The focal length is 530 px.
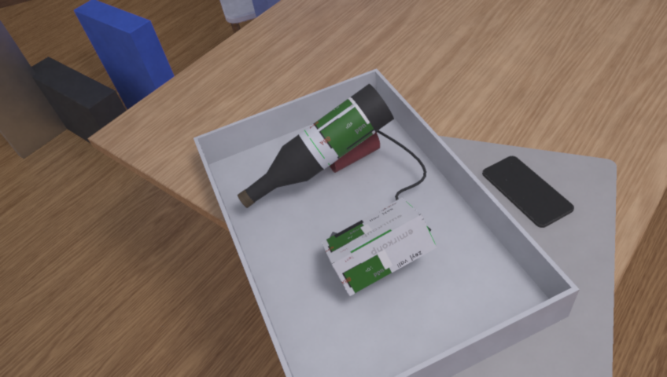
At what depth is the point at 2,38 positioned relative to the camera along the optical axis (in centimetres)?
209.0

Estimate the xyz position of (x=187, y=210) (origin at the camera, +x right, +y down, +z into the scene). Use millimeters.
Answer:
(-557, 86, 2007)

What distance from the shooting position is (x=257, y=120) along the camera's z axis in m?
1.051

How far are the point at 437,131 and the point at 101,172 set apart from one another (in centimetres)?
166.9

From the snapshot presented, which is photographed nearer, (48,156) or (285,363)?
(285,363)

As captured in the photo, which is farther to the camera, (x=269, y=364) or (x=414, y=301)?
(x=269, y=364)

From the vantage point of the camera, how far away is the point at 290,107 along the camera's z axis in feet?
3.490

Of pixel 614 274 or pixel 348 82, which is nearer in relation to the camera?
pixel 614 274

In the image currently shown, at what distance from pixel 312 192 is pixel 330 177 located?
0.048 m

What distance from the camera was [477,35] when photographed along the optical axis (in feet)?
4.128

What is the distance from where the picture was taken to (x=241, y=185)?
3.348 ft

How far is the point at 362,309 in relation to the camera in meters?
0.808

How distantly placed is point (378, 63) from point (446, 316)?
667 mm

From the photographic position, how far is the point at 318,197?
3.195 feet

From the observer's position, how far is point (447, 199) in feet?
3.050

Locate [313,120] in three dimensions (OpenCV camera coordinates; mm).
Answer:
(-42, -144, 1110)

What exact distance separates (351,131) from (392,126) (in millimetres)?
215
